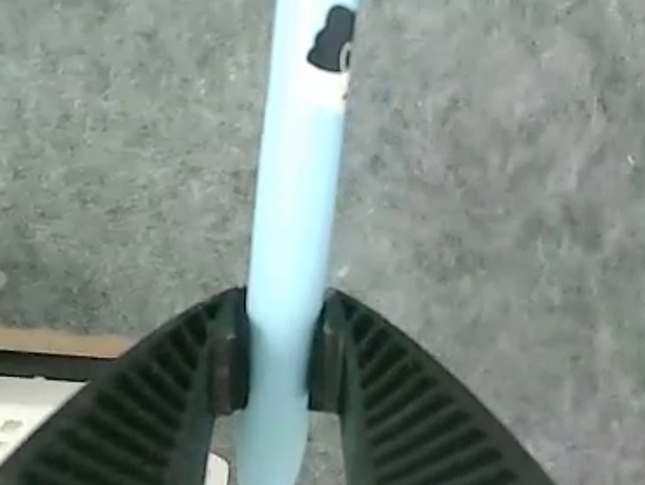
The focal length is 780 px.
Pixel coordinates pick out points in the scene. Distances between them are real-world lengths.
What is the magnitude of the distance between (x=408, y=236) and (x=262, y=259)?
0.386ft

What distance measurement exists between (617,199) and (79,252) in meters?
0.157

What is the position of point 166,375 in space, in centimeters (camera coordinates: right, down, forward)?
(-2.1, 1.8, 10.7)

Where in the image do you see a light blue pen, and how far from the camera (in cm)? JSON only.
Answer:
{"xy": [300, 86], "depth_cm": 10.9}

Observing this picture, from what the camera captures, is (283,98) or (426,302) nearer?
(283,98)

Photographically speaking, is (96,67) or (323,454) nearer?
(96,67)

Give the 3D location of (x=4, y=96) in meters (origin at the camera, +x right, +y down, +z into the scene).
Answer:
(-0.085, -0.039, 0.210)

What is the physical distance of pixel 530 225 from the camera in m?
0.231

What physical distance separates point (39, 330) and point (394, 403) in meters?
0.165

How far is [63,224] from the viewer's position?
22.6 cm

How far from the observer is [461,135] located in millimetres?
219

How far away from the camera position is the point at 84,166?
21.9 centimetres

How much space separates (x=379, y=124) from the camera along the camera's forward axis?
217mm

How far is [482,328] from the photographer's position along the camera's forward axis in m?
0.244

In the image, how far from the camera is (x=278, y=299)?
119 millimetres

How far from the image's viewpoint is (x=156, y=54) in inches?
8.13

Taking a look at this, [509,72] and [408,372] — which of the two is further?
[509,72]
